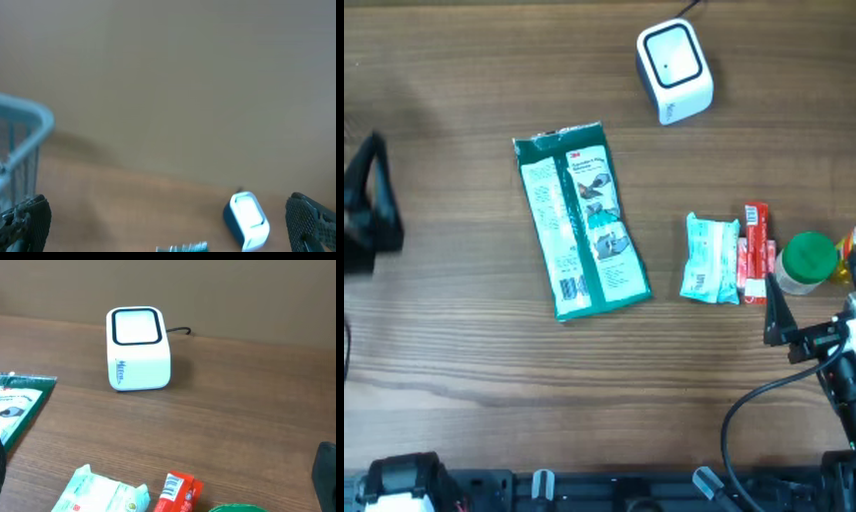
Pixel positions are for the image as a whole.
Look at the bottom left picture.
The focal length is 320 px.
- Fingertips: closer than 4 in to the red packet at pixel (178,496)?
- No.
